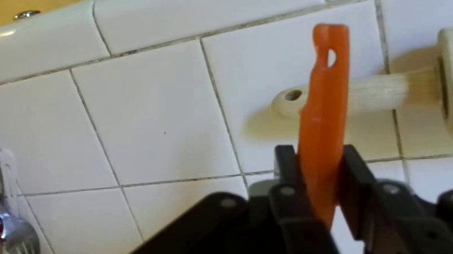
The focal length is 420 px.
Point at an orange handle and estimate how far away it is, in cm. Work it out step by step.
Location: (323, 113)
Edge pixels: (300, 122), (344, 127)
Apparent span = √((344 - 300)² + (127 - 122)²) = 44 px
True span ≈ 1.6 cm
Depth = focal length · true span / apparent span = 420 · 1.6 / 44 = 15.3 cm
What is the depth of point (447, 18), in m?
0.226
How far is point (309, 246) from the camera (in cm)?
9.4
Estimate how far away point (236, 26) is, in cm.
26.4
